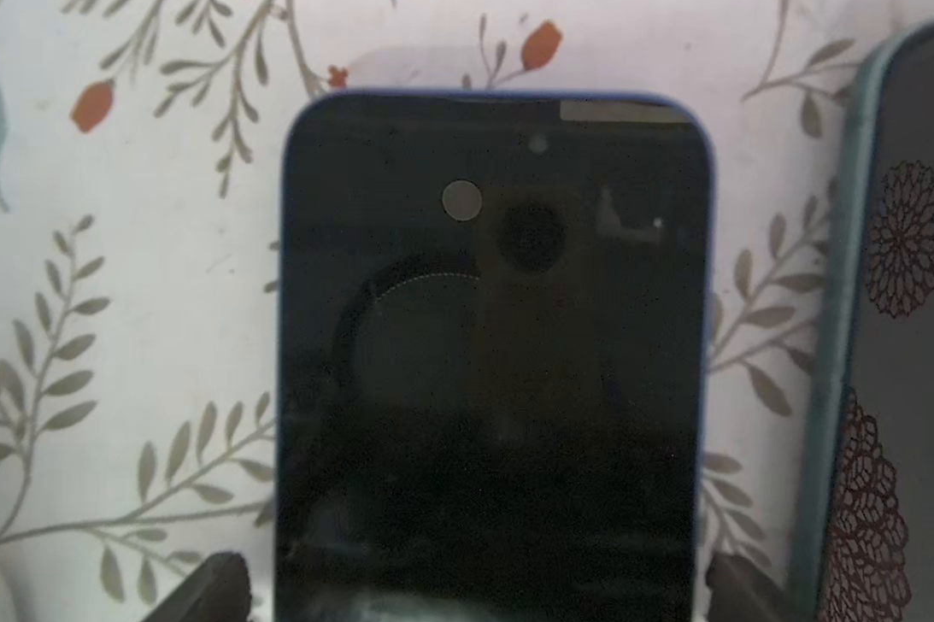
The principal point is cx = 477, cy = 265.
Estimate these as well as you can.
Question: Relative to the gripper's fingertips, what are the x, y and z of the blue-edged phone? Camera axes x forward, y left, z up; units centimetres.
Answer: (0.2, -0.3, 3.1)

